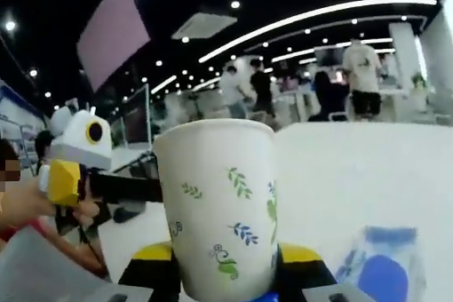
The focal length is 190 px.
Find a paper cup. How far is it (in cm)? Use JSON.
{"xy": [217, 162], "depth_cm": 7.6}
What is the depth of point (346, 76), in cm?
194.7
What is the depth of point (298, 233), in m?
0.29
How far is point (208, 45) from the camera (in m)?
4.07
